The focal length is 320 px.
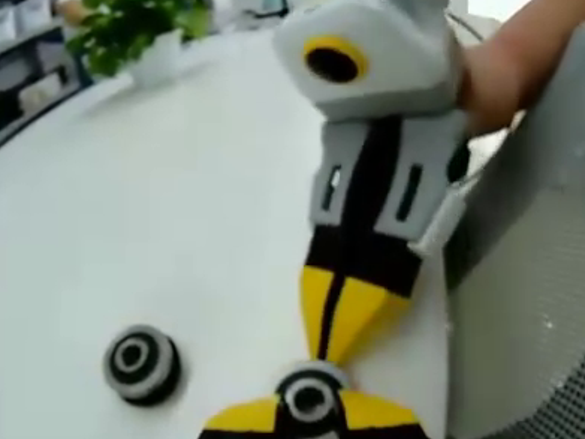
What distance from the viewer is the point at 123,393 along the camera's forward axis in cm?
12.3

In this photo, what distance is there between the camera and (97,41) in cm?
56.2

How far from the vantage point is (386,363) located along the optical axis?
144 mm

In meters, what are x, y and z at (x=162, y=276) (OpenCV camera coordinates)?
(-0.091, 0.038, 0.205)

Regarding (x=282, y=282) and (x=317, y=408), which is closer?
(x=317, y=408)

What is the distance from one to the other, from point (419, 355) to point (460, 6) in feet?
17.397

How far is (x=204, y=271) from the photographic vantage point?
0.673ft

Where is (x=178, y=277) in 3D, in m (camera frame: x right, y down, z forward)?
(-0.077, 0.038, 0.203)

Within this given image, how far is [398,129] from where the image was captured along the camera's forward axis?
143 mm

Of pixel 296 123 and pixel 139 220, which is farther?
pixel 296 123

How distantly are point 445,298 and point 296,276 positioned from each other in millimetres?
92

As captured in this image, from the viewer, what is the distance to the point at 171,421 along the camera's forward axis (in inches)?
5.00

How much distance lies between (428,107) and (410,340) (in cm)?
11.7

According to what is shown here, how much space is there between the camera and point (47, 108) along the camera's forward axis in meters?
1.794

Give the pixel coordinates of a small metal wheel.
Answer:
[311, 400]

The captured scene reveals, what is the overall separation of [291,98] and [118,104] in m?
0.452

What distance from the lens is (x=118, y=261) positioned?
0.726 ft

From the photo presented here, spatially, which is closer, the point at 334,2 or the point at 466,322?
the point at 334,2
